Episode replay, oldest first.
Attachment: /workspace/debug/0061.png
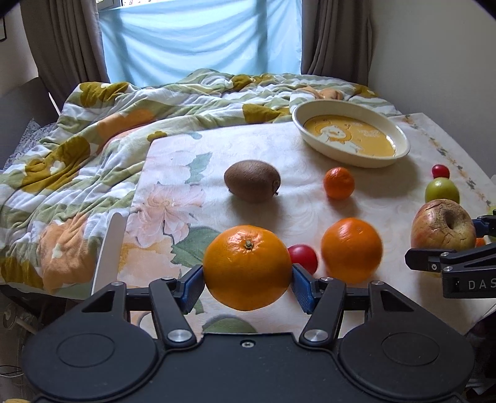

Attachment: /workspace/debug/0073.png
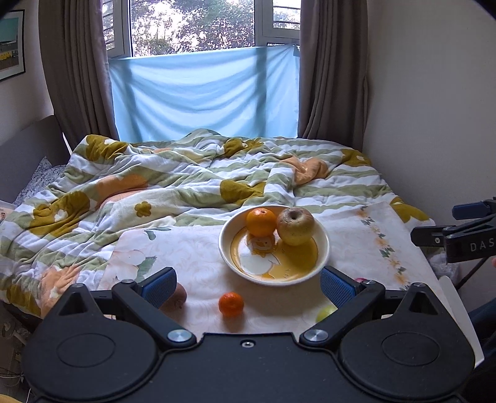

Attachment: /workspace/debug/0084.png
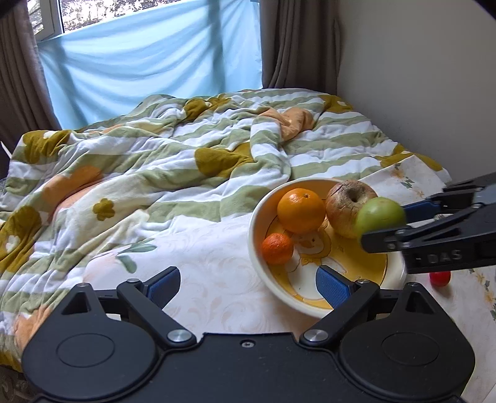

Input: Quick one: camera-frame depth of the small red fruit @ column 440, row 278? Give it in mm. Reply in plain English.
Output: The depth is 216 mm.
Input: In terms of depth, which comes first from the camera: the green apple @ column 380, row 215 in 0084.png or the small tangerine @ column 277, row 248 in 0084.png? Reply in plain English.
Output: The green apple, I think.
